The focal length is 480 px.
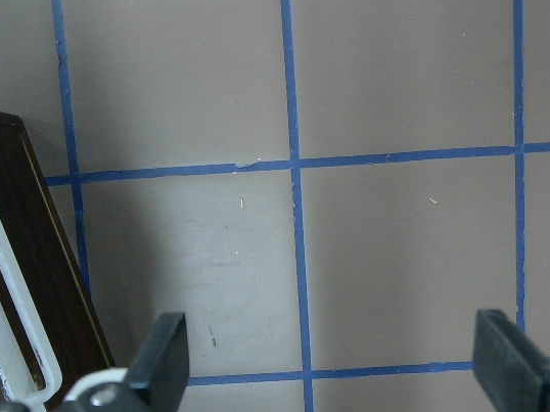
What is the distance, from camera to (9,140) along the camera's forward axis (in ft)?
1.594

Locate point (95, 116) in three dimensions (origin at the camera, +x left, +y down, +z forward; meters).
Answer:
(0.189, -0.095, 0.513)

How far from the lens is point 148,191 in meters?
0.518

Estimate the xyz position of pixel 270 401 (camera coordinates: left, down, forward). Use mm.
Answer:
(5, 219, 536)

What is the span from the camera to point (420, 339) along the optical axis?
51.9 cm

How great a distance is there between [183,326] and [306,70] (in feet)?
1.311

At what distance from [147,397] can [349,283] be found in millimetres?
424

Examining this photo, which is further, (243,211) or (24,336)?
(243,211)

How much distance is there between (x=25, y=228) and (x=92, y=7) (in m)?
0.234

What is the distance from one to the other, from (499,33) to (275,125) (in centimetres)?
24.8

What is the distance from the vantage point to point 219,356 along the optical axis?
533 millimetres

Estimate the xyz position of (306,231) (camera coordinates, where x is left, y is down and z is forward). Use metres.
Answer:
(-0.034, 0.027, 0.513)

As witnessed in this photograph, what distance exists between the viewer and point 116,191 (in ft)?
1.705

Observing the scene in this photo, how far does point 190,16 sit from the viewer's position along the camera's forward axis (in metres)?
0.497

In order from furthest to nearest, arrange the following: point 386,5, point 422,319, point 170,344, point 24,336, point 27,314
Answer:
point 422,319
point 386,5
point 24,336
point 27,314
point 170,344

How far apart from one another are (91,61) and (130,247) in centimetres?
19.9

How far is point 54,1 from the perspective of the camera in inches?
19.77

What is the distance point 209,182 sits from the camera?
20.21 inches

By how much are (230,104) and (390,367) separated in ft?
1.097

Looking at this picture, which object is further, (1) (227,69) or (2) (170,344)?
(1) (227,69)

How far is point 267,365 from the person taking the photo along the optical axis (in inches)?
20.91

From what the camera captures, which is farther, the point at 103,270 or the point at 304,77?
the point at 103,270

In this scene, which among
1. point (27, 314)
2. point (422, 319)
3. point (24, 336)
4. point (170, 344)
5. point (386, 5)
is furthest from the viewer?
point (422, 319)
